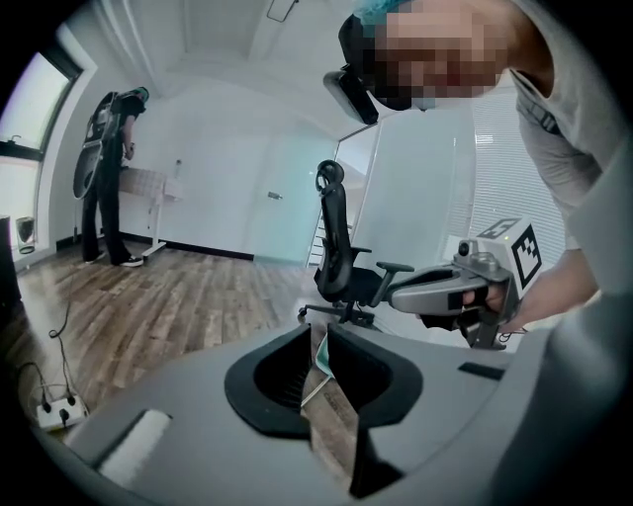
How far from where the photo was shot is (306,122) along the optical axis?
1.962 m

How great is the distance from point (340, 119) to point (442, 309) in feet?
10.736

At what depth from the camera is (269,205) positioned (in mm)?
2083

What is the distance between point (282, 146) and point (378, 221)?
5.771 ft

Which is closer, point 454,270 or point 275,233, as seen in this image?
point 454,270

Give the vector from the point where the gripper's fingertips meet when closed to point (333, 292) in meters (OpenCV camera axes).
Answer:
(0.088, 0.186, 0.729)

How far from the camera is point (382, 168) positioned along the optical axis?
1.483 m

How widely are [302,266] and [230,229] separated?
4.327 ft

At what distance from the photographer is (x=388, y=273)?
0.789 m

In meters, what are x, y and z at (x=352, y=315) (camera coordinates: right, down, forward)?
(0.284, 0.525, 1.126)

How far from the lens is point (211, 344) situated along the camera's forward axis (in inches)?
24.48

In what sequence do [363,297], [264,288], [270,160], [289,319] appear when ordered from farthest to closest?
[270,160], [264,288], [289,319], [363,297]

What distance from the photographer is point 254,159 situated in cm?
181.5

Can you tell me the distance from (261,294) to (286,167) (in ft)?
5.921

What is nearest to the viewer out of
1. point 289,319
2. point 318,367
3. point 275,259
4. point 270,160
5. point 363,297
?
point 318,367

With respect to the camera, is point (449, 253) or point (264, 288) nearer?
point (449, 253)

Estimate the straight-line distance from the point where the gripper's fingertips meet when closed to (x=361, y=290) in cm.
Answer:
80.2

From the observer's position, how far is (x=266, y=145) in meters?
1.828

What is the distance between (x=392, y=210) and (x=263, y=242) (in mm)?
1787

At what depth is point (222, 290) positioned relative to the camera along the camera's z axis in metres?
1.168

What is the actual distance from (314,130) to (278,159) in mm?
822

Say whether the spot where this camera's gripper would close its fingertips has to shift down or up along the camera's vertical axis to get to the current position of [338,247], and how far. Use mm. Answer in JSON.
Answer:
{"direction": "up", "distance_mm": 72}

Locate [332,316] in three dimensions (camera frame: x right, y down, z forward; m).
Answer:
(0.141, 0.599, 1.278)

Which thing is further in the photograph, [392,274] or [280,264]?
[280,264]

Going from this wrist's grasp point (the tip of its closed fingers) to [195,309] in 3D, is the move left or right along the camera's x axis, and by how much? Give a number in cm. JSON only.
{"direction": "left", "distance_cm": 83.8}

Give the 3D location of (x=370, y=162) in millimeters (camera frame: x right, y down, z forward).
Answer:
(658, -1094, 1632)

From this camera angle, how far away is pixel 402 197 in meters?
1.262
